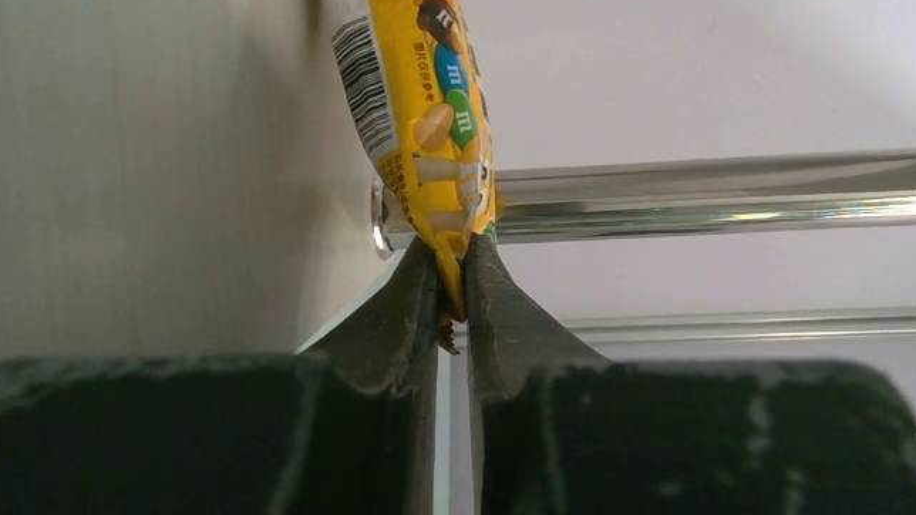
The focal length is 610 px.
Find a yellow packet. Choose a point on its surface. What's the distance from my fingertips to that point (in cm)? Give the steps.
Where the fingertips would meet: at (453, 249), depth: about 14.9 cm
Yellow packet: at (391, 6), depth: about 12.8 cm
Forward = object depth - fingertip depth = 12.8 - 14.9 = -2.1 cm
Right of the fingertips: about -1.3 cm
Down from the fingertips: about -5.3 cm
Straight-line distance = sqrt(forward^2 + right^2 + down^2) = sqrt((-2.1)^2 + (-1.3)^2 + (-5.3)^2) = 5.8 cm
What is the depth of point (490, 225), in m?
0.136
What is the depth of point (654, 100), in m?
0.403
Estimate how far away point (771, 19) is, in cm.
34.0
